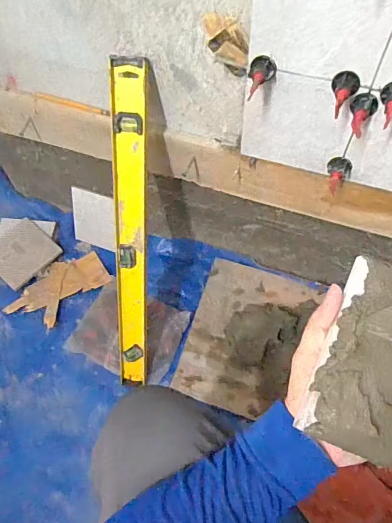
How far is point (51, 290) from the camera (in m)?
0.953
